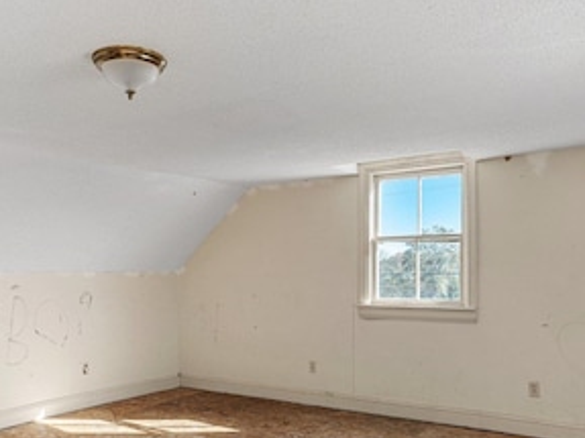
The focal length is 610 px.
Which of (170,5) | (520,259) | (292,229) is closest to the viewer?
(170,5)

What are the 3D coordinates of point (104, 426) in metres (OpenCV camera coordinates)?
(-1.52, 1.69, 4.71)

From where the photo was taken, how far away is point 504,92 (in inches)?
121

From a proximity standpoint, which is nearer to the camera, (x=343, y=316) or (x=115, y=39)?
(x=115, y=39)

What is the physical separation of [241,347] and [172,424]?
141cm

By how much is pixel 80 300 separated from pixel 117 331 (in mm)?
537

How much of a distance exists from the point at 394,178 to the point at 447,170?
470 millimetres

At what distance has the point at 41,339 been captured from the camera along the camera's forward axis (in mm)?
5011

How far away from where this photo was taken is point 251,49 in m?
2.42

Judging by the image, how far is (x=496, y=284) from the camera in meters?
4.79

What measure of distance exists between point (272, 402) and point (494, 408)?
6.80ft

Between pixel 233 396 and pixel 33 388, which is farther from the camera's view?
pixel 233 396

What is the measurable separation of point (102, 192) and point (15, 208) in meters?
0.69

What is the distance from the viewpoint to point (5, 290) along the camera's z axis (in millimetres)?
4770

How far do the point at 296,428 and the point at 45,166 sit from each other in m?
2.76

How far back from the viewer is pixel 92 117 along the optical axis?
3.33 meters

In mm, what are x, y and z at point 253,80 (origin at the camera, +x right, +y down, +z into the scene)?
(-179, -598, 2780)

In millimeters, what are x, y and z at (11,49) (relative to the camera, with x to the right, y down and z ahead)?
(-1077, -635, 2361)

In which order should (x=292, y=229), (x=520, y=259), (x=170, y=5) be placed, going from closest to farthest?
1. (x=170, y=5)
2. (x=520, y=259)
3. (x=292, y=229)

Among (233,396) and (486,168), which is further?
(233,396)

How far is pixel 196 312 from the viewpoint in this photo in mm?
6431

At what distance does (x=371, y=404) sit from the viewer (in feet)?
17.4

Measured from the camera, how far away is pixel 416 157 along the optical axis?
485cm
